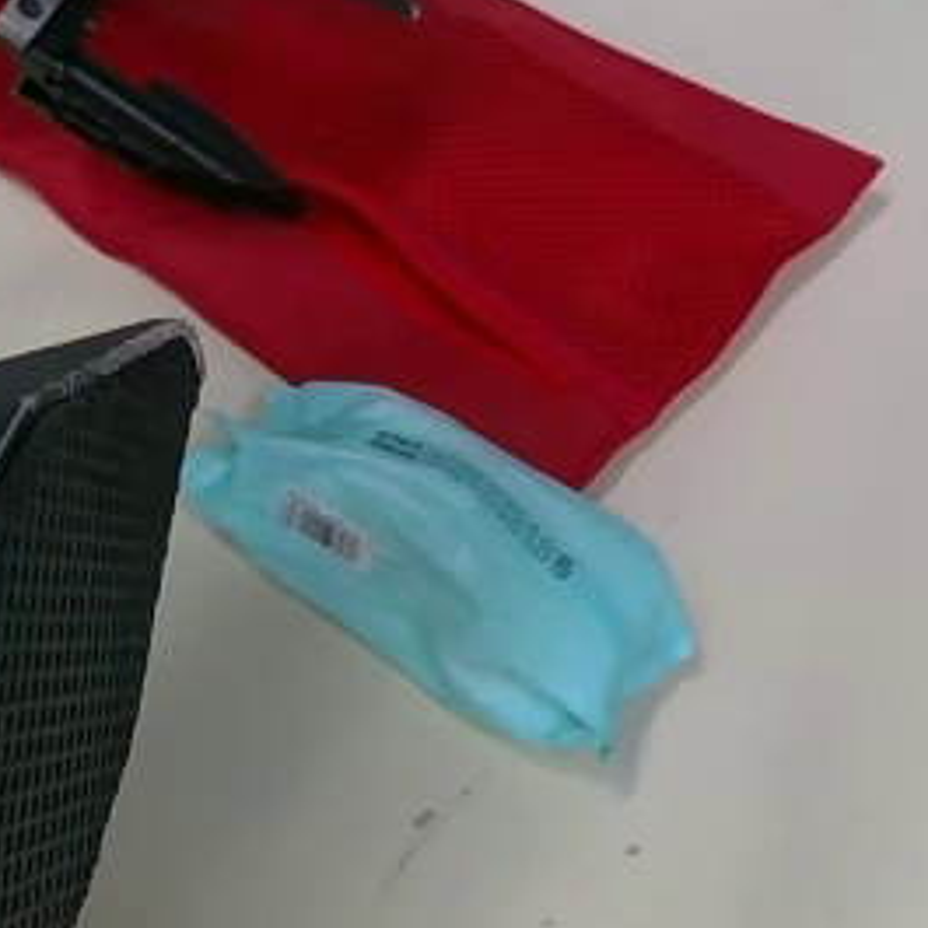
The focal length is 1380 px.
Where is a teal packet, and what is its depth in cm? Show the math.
Location: (523, 604)
Endpoints: (224, 431), (656, 684)
Size in pixels = √((656 − 224)² + (684 − 431)²) = 501 px
True size ≈ 9.9 cm
Distance from the camera = focal length × true size ÷ size in pixels = 1380 × 9.9 ÷ 501 = 27.3 cm
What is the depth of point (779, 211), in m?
0.38
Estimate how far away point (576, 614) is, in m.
0.26
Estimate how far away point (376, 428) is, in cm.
27.2
